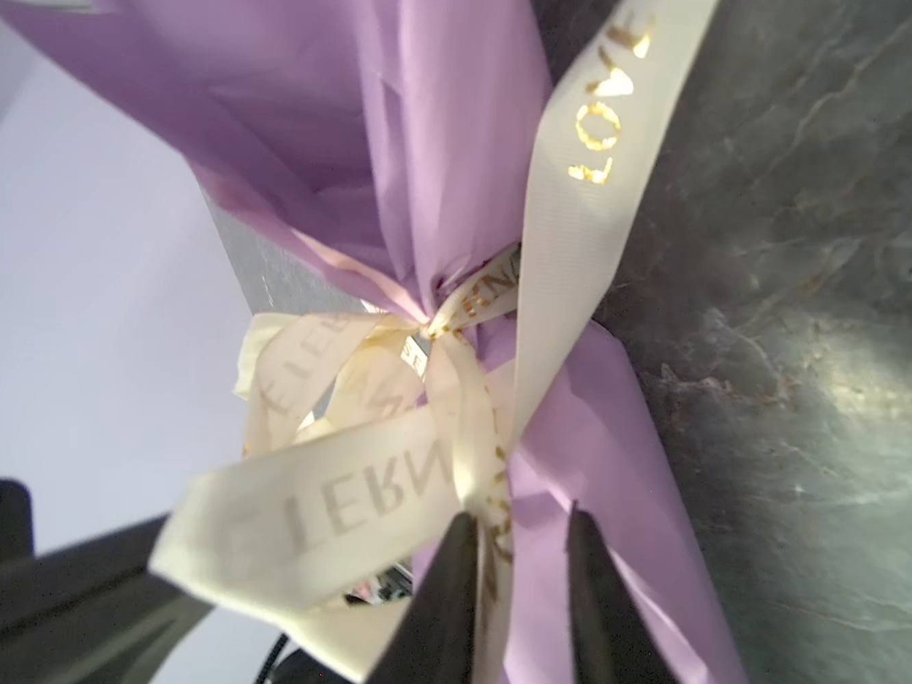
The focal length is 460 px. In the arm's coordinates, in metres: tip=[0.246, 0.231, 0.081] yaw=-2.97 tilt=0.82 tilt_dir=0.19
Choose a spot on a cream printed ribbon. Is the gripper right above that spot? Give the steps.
Cream printed ribbon: at (347, 487)
Spot straight below the gripper: (574, 482)
Gap right in the picture ~ -0.019 m
Gap up in the picture ~ 0.017 m
Picture right, in the arm's axes = (cos(yaw), sin(yaw)) = (cos(-2.97), sin(-2.97)) = (-0.985, -0.171)
Picture up, in the arm's axes = (-sin(yaw), cos(yaw)) = (0.171, -0.985)
Move = gap right * picture right + gap up * picture up = -0.019 * (-0.985, -0.171) + 0.017 * (0.171, -0.985) = (0.022, -0.013) m
Target = tip + move = (0.246, 0.231) + (0.022, -0.013) = (0.268, 0.218) m
Distance to move = sqrt(0.022**2 + (-0.013)**2) = 0.026 m
Lined up (within 0.02 m)? 0.026 >= 0.02, so no
